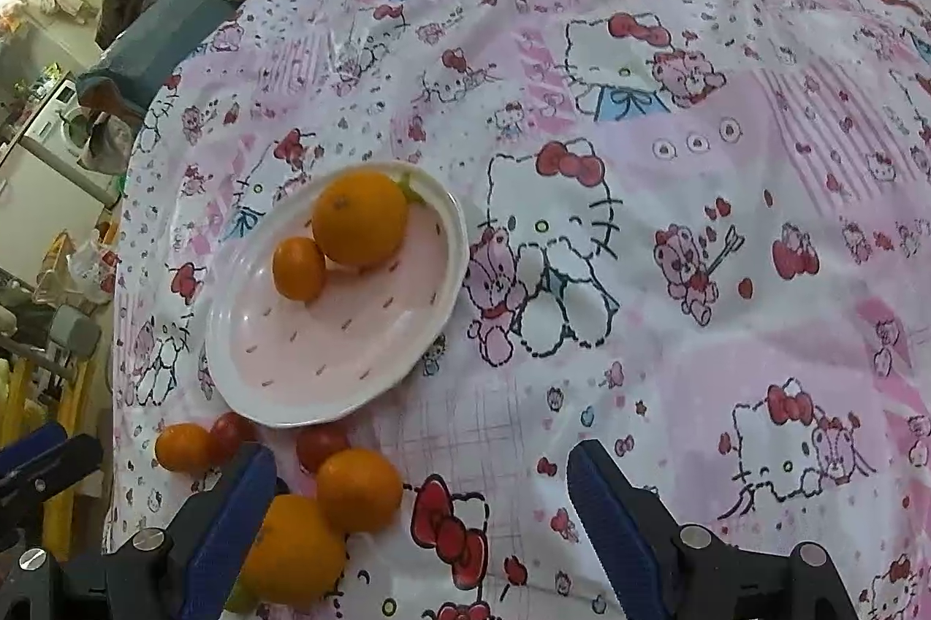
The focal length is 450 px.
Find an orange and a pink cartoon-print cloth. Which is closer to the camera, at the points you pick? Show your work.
Orange: pixel (359, 213), depth ~ 26.3 cm
Pink cartoon-print cloth: pixel (721, 131), depth ~ 20.1 cm
Depths: 20.1 < 26.3
Closer to the camera: pink cartoon-print cloth
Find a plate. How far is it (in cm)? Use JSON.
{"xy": [286, 361], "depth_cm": 29.4}
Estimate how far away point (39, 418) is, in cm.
133.4
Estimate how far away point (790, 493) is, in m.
0.127
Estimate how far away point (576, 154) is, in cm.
24.2
